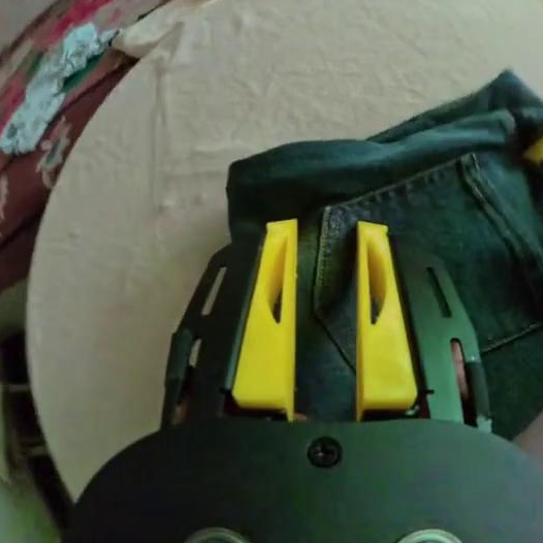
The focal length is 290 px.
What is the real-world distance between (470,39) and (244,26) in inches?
14.21

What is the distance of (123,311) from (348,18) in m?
0.510

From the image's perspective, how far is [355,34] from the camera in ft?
1.001

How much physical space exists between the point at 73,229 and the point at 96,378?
214 millimetres

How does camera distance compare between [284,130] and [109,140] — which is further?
[109,140]

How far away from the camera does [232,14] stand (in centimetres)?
39.2

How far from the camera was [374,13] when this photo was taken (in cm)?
30.4

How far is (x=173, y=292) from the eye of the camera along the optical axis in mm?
311

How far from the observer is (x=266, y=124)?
316 millimetres

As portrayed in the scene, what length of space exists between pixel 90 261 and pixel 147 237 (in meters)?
0.106

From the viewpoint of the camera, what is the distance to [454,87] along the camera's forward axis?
0.821 ft

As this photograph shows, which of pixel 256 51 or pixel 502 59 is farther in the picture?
pixel 256 51

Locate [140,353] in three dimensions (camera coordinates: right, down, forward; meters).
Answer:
(-0.149, 0.094, 0.312)

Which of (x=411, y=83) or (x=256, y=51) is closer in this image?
(x=411, y=83)

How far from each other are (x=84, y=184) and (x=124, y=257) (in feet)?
0.571

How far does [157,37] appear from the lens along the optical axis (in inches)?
19.59

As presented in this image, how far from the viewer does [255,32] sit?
0.361m

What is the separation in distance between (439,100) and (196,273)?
13.21 inches

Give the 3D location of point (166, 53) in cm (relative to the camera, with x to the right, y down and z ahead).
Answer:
(-21.0, -37.9, 41.8)

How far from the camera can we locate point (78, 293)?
0.360 meters

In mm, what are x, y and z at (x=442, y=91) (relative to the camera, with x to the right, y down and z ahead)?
(195, -209, 255)
